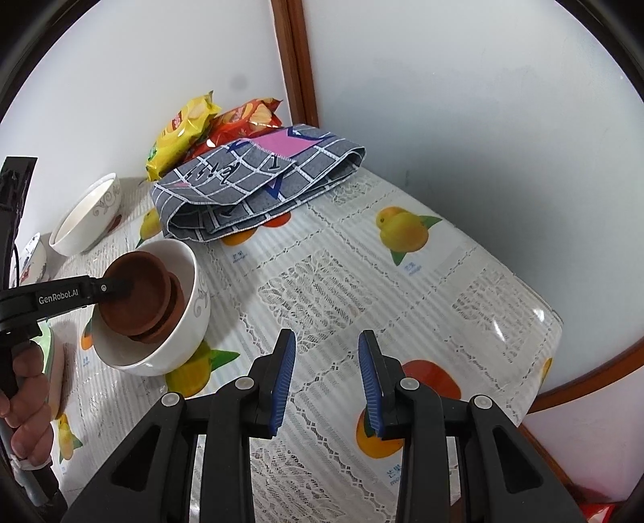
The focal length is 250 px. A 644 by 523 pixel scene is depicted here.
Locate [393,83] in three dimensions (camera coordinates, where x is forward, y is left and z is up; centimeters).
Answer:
(31.0, -11.0, 31.6)

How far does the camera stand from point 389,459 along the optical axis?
0.13 meters

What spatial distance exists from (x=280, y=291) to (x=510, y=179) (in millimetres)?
326

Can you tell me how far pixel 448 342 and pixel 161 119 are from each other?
0.62m

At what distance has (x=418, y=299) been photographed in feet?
0.66

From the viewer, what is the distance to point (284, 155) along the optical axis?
29.9 centimetres

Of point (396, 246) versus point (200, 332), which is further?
point (396, 246)

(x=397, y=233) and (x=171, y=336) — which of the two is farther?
(x=397, y=233)

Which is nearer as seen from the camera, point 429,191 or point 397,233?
point 397,233

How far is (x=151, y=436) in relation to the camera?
48 mm

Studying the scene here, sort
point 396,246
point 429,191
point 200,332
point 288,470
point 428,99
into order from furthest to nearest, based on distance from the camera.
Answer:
1. point 429,191
2. point 428,99
3. point 396,246
4. point 200,332
5. point 288,470

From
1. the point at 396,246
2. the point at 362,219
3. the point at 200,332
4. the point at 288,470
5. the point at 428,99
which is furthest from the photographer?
the point at 428,99

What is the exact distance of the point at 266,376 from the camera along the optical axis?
0.08m

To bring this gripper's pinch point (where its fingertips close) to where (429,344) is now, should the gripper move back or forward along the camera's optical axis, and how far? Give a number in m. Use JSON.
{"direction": "forward", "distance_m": 0.047}

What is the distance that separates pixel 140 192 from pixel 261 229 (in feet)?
1.13

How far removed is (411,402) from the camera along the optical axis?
0.07 meters

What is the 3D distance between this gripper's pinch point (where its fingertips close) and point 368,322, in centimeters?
7.0

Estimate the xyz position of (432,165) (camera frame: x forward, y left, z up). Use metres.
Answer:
(0.362, -0.177, 0.182)

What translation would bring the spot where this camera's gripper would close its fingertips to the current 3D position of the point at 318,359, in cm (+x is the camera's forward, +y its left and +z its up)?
(4.8, 0.8, -2.7)

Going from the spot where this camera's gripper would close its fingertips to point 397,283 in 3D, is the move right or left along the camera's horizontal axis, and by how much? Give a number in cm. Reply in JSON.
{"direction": "right", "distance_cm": 5.9}

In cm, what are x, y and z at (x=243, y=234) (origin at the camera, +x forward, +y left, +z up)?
(25.9, 9.2, 4.3)

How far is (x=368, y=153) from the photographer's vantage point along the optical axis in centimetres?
47.8

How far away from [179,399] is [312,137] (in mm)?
346

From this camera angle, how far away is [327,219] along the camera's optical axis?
0.866ft

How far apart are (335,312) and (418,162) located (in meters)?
0.33

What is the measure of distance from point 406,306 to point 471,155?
262 millimetres

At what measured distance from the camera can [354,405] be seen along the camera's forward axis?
0.15m
